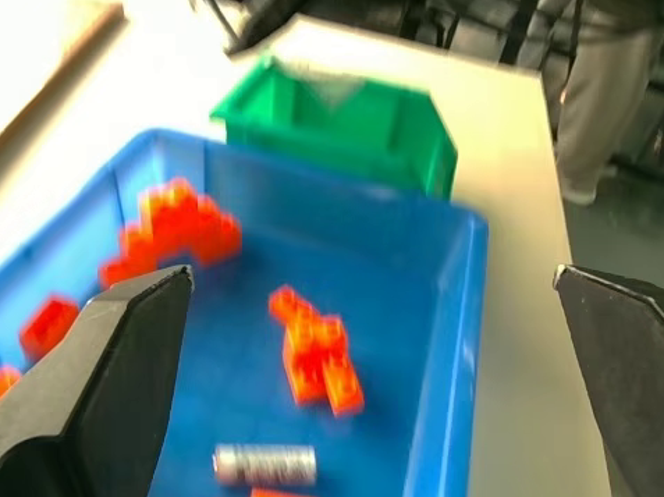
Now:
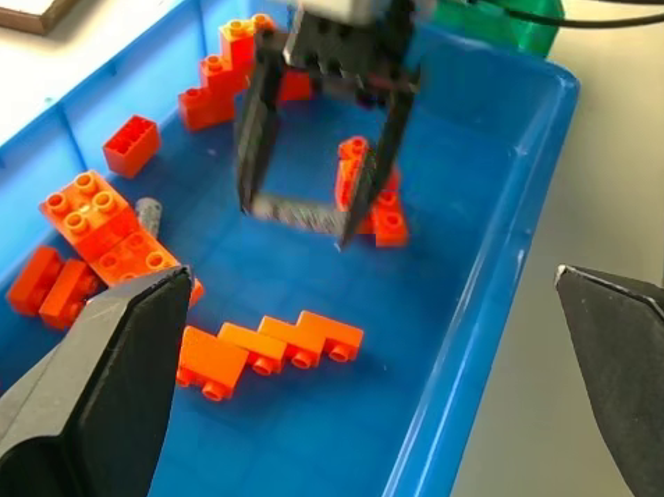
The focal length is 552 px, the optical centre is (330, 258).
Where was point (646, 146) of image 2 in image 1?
[552, 264]
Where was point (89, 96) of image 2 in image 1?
[2, 286]
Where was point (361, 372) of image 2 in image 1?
out of view
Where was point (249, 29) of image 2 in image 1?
[168, 195]
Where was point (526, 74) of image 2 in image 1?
[437, 216]
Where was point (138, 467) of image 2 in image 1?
on the gripper
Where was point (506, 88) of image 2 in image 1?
[420, 229]
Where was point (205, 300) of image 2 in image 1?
hidden
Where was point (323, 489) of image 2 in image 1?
out of view
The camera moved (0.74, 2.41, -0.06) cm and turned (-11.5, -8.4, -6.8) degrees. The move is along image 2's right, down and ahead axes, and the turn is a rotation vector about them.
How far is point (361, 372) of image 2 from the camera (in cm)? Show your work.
Match in image 1: out of view, so can't triangulate
Depth by eye ≈ 24.1 cm
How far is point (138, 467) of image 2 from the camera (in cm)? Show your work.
Match in image 1: it moves with the camera, so can't triangulate
Depth by eye ≈ 7.4 cm
